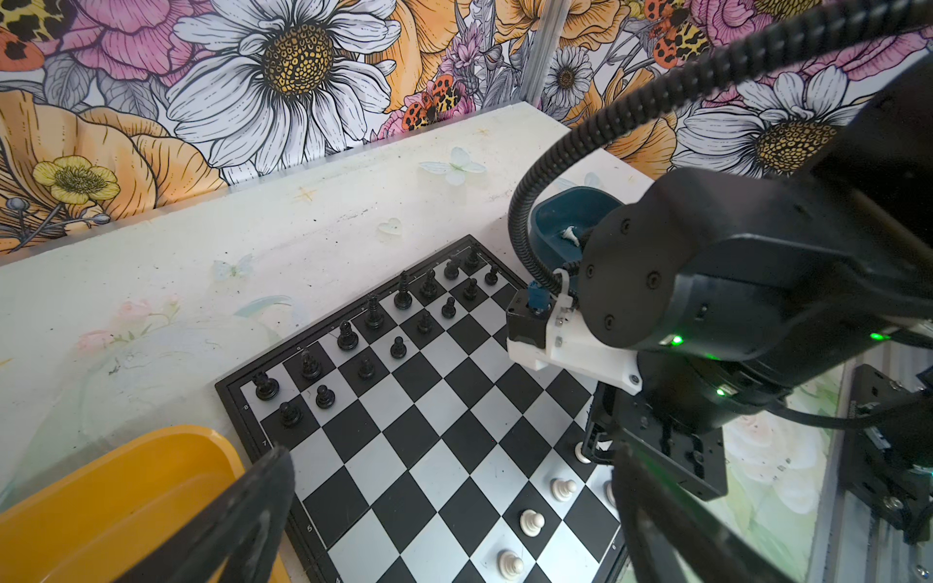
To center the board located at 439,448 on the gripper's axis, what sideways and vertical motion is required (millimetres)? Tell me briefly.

You'd move 11 mm left and 159 mm down.

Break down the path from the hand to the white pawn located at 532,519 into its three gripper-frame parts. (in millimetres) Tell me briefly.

62 mm right, 178 mm down and 86 mm forward.

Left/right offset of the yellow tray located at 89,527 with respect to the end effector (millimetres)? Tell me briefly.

242 mm left, approximately.

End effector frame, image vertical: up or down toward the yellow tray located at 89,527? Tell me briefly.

Down in the wrist-cam view.

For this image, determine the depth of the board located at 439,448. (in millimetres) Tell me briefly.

That's 282 mm.

